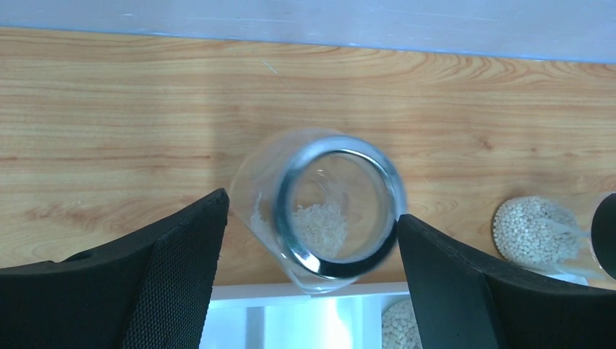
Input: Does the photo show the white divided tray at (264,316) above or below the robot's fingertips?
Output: below
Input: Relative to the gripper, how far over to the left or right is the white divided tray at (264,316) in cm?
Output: 3.6 centimeters left
